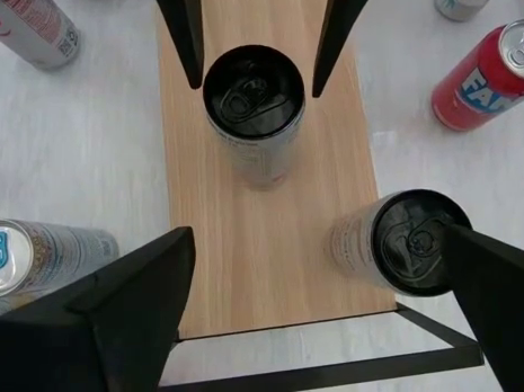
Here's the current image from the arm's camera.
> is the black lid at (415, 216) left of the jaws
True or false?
False.
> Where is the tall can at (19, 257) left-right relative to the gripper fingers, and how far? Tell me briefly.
That's 190 mm to the left.
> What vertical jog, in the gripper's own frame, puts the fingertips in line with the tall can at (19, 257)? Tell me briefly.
That's 72 mm down, gripper frame.
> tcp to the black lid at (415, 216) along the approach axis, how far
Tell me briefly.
78 mm.
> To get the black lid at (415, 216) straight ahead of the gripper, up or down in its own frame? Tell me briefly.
Shift down.
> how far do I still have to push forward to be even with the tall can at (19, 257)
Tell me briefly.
Approx. 115 mm.
